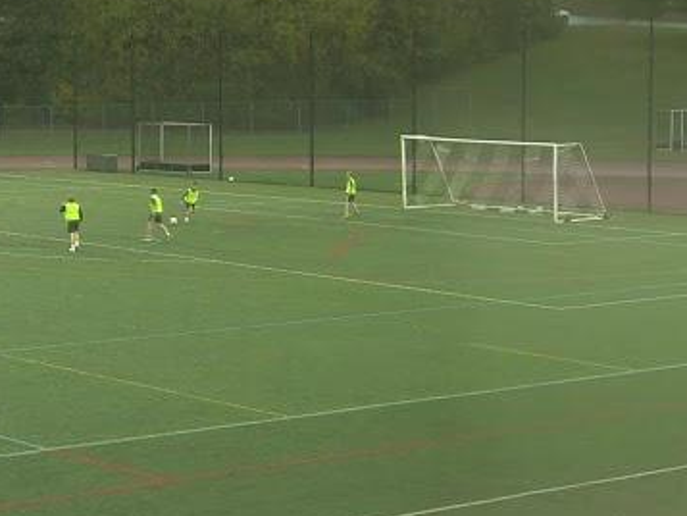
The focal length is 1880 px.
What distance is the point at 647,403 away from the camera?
2048 centimetres

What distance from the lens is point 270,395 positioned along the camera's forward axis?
20841 millimetres

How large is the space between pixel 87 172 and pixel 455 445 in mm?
38107

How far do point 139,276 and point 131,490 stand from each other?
15418 millimetres

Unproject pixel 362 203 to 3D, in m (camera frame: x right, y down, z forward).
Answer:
(0.45, -1.29, 44.39)

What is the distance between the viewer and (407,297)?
94.9 feet

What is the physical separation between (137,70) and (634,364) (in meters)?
45.6

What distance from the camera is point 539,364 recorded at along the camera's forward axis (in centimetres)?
2309

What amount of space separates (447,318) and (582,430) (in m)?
7.94

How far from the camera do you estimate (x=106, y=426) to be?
1900 centimetres

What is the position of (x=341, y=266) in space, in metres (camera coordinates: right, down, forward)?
(-0.03, 0.15, 32.54)

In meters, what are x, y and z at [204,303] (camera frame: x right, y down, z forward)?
(-2.06, 0.67, 28.15)

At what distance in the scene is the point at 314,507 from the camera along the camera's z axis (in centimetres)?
1534

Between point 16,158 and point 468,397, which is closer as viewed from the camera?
point 468,397

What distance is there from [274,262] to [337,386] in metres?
11.6

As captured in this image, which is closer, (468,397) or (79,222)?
(468,397)

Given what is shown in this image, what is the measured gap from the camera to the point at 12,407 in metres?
20.0

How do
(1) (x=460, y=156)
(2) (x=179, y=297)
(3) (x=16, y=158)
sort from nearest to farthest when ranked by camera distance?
(2) (x=179, y=297), (1) (x=460, y=156), (3) (x=16, y=158)

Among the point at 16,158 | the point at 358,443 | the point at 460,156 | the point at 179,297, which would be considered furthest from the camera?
the point at 16,158

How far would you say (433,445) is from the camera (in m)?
18.1

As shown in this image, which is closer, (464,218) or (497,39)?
(464,218)

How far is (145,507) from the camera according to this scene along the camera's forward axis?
50.2ft

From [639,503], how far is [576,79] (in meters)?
58.5
